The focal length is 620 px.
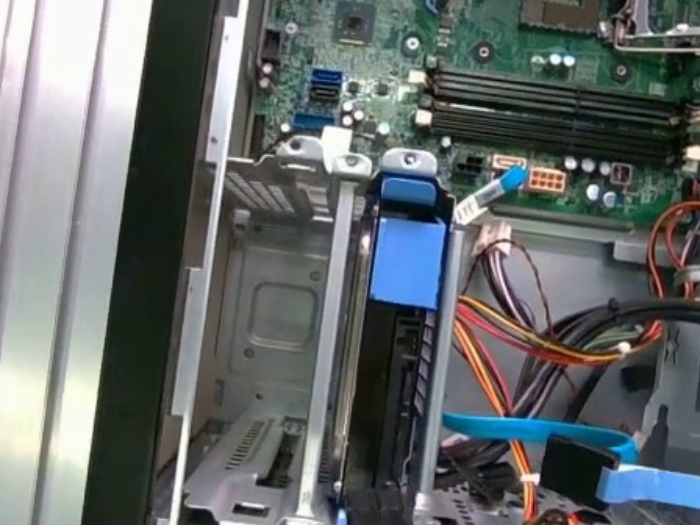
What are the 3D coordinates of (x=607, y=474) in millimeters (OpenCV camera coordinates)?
(59, 49, 142)

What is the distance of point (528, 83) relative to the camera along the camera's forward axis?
1.096 ft

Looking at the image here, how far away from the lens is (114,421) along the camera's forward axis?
0.18 meters

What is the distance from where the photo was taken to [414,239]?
0.640 ft

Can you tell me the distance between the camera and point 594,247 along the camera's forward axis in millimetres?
349

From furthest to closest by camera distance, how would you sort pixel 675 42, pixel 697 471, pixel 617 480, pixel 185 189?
pixel 675 42, pixel 697 471, pixel 185 189, pixel 617 480

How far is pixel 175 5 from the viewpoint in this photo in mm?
180

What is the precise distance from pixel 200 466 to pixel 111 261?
6.49 inches

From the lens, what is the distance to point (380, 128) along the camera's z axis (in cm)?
33.1

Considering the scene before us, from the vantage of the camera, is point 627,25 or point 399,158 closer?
point 399,158

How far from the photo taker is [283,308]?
0.35 metres

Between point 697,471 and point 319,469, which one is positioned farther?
point 697,471

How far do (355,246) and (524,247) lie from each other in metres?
0.18

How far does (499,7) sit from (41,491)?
37.8 cm

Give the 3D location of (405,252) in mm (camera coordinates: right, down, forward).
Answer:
(17, -3, 195)

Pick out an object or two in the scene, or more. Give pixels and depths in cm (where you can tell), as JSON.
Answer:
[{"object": "blue carrier bracket", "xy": [408, 261], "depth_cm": 19.5}, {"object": "thin blue data cable", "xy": [569, 441]}]

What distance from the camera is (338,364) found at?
0.20m

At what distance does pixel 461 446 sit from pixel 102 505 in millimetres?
163
